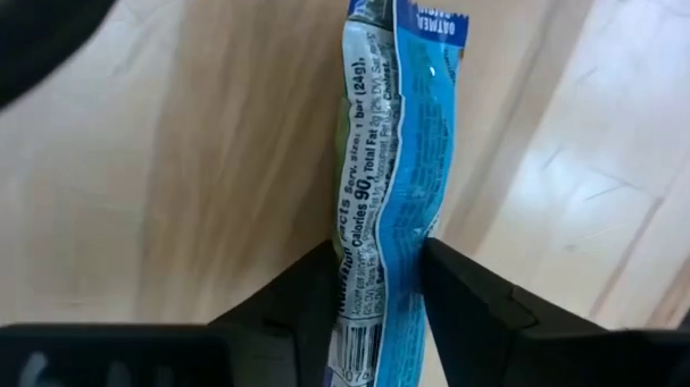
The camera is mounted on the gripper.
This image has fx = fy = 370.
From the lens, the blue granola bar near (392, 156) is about 0.080 metres away.
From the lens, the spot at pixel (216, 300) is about 0.100 metres away.
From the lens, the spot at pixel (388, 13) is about 0.076 metres away.
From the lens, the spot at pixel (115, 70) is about 0.077 metres away.
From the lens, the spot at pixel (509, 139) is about 0.106 metres away.
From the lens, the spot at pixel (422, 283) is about 0.095 metres away.
